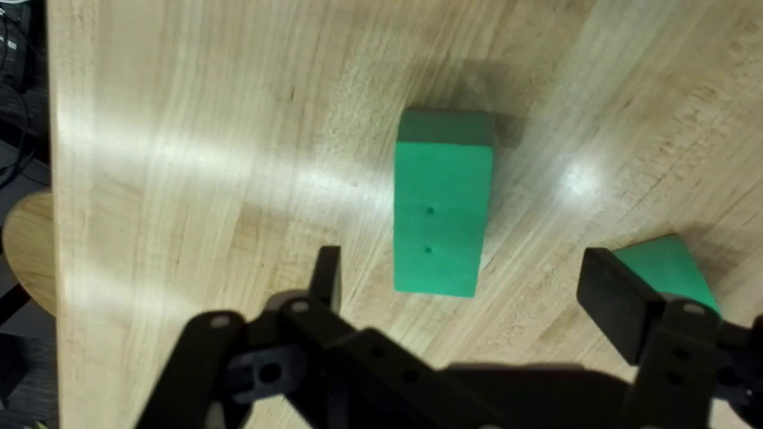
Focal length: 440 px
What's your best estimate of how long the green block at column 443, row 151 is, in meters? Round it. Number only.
0.08
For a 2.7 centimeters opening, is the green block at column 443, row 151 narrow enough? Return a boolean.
False
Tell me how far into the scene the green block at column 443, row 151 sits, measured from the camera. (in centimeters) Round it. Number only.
16
